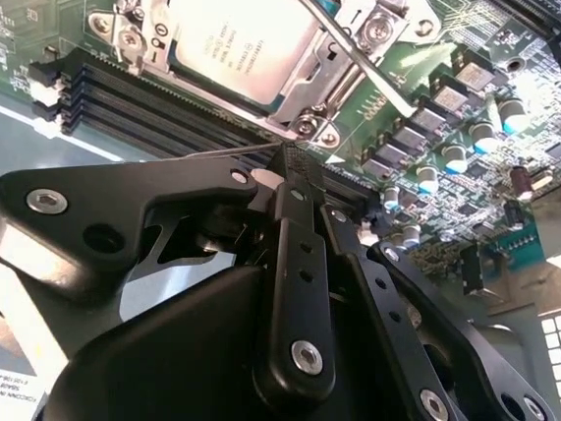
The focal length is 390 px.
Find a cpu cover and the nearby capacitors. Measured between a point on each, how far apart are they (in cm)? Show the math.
Cpu cover: at (373, 9), depth ≈ 11.2 cm
Nearby capacitors: at (457, 157), depth ≈ 14.6 cm
Gap across the image ≈ 5.7 cm
Depth gap = 14.6 − 11.2 = 3.4 cm
Straight-line distance = √(gap across the image² + depth gap²) = √(5.7² + 3.4²) = 6.6 cm
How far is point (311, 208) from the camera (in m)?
0.120
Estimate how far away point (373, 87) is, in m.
0.137
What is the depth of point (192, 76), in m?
0.142
